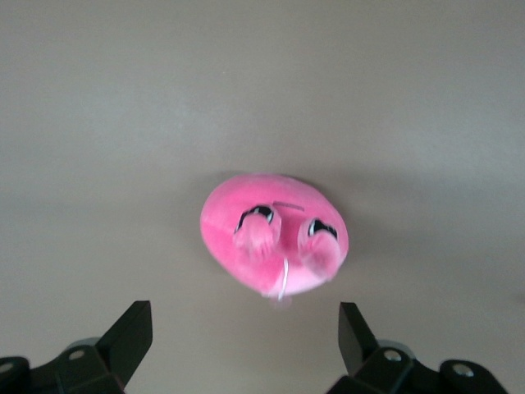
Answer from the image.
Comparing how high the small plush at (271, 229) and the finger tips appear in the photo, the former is higher.
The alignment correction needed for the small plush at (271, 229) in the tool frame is 1in to the right and 1in up.
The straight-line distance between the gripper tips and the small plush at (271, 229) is 5in.
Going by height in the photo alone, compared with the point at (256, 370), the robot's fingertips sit higher.
